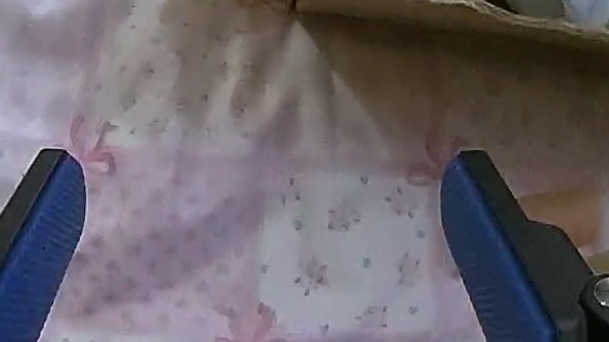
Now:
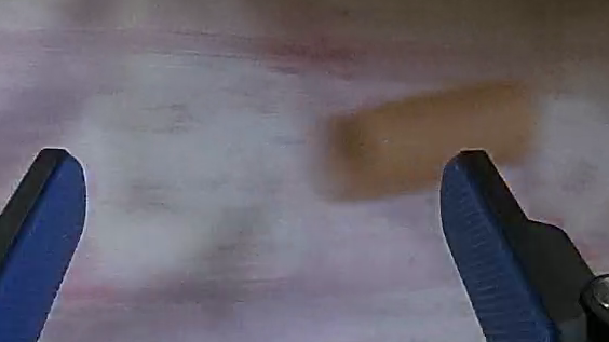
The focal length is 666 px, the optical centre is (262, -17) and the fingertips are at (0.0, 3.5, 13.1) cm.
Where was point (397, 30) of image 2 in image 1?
[499, 152]
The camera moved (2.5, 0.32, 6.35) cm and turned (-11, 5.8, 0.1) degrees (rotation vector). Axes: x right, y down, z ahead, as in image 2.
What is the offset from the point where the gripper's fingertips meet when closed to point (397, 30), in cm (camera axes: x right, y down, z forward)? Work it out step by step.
Match in image 1: (499, 152)
Lens distortion: too large to triangulate
Depth by eye ~ 17.8 cm
Right of the camera = (x - centre x) * depth / focal length = (397 - 262) * 17.8 / 666 = 3.6 cm
Down from the camera = (y - centre y) * depth / focal length = (30 - (-17)) * 17.8 / 666 = 1.3 cm
From the fingertips = (right, down, depth) - fingertips = (3.6, 1.3, 17.8) - (0.0, 3.5, 13.1) = (3.6, -2.2, 4.7) cm
Between the fingers? no
